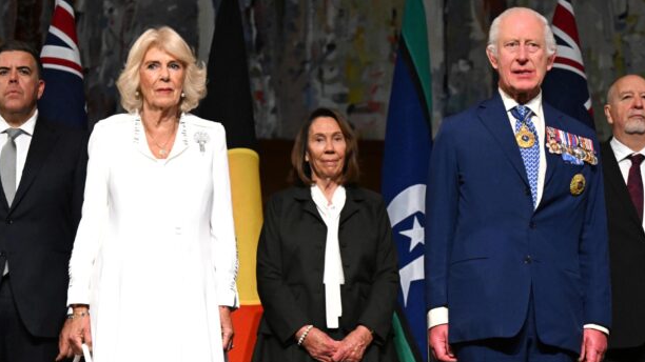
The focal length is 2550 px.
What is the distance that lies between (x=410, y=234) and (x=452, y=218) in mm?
4209

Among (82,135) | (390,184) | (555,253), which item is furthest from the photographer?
(390,184)

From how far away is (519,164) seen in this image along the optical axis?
7293 mm

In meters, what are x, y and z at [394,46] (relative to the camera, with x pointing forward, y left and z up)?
(13.59, -0.39, 0.72)

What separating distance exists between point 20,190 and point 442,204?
6.53 feet

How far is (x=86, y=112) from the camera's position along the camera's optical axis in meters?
12.3

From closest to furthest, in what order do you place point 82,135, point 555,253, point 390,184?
point 555,253 → point 82,135 → point 390,184

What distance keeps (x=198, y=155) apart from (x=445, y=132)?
740 millimetres

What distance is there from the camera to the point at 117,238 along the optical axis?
24.2 feet

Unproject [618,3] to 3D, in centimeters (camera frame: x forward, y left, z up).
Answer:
(1368, -159, 95)

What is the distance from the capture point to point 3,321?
8.63m

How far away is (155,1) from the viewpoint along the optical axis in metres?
13.5

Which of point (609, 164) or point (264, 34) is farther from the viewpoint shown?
point (264, 34)

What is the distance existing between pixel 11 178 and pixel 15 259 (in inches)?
14.0

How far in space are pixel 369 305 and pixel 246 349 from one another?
5.10ft

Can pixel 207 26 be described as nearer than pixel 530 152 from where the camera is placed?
No

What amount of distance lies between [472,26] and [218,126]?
598 cm

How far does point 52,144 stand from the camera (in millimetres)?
8991

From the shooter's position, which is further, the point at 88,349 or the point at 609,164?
the point at 609,164

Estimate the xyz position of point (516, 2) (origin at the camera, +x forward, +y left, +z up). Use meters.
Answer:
(13.70, -1.05, 0.96)

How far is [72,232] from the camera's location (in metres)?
8.88

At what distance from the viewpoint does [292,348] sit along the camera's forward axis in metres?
9.16

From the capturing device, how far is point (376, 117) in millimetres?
13485
